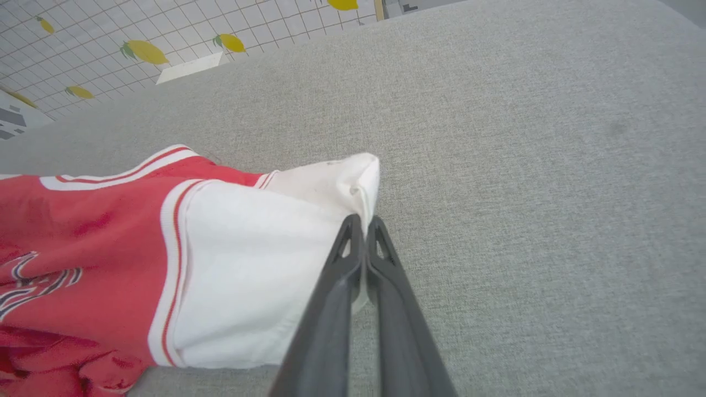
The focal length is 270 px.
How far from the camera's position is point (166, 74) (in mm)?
830

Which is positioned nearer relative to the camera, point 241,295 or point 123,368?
point 241,295

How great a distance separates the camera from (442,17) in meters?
0.277

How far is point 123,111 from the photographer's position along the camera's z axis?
325mm

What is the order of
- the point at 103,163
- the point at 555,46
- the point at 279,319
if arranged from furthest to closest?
the point at 103,163 → the point at 555,46 → the point at 279,319

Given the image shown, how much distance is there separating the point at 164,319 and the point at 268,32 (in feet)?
2.758

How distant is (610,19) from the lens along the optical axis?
22.9cm

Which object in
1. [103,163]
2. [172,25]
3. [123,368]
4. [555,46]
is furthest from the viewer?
[172,25]

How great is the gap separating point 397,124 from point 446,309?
0.132 metres

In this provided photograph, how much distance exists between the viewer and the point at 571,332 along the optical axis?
128 mm

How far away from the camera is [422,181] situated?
0.179 metres

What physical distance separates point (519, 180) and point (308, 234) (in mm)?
134

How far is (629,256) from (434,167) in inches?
4.47

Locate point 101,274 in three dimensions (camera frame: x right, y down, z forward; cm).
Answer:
(-13.6, 4.2, 14.2)

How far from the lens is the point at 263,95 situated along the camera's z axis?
26.6 cm

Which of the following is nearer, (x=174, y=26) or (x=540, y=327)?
(x=540, y=327)

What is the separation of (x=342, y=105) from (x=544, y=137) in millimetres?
151

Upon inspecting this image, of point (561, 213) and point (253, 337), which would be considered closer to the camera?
point (253, 337)

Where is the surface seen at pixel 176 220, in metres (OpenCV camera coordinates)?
(-0.083, 0.011, 0.128)

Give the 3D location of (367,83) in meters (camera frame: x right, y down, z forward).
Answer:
(0.013, -0.101, 0.241)

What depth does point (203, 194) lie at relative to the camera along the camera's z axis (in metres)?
0.127

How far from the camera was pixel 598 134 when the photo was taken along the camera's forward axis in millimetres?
172

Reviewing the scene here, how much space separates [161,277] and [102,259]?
0.039 meters
